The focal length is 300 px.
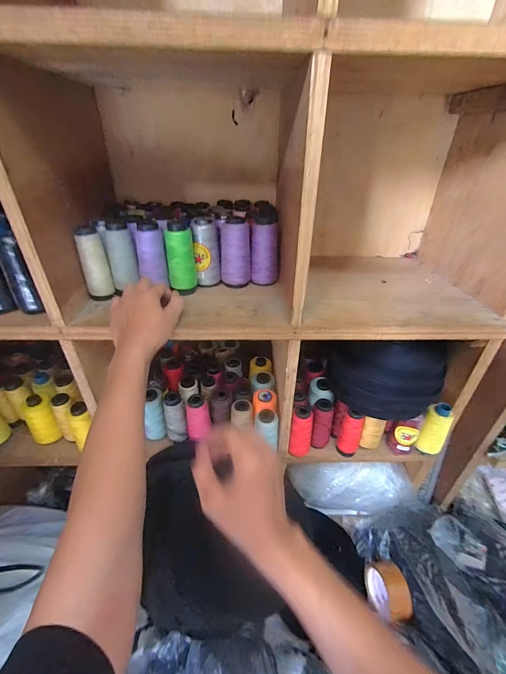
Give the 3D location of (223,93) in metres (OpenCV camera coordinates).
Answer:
(-0.053, -0.435, 0.540)

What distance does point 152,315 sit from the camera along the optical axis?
40.5 cm

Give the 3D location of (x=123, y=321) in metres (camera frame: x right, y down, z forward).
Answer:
(-0.176, -0.020, 0.411)

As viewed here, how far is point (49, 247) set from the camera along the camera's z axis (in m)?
0.40

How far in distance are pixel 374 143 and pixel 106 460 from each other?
2.250 feet

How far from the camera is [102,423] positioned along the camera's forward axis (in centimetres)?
30.4

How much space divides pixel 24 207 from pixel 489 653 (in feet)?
3.27

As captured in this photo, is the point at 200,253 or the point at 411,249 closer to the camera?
the point at 200,253

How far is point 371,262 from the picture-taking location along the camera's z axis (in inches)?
26.64

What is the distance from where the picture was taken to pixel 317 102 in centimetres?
29.8

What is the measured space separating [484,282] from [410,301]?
13.0cm

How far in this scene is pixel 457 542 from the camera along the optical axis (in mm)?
672

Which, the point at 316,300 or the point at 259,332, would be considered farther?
the point at 316,300

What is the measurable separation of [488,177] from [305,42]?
0.41 meters

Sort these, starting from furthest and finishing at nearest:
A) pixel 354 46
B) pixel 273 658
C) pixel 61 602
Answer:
pixel 273 658 > pixel 354 46 > pixel 61 602

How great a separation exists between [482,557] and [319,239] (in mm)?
773

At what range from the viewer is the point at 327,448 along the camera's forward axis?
635 millimetres

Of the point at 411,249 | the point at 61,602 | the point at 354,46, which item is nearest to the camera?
the point at 61,602

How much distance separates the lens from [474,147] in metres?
0.52

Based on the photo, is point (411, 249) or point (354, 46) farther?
point (411, 249)

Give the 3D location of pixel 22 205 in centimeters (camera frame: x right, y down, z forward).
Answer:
(-26.7, -15.3, 35.1)

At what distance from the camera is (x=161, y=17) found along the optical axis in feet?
0.87

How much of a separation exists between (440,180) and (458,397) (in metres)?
0.43
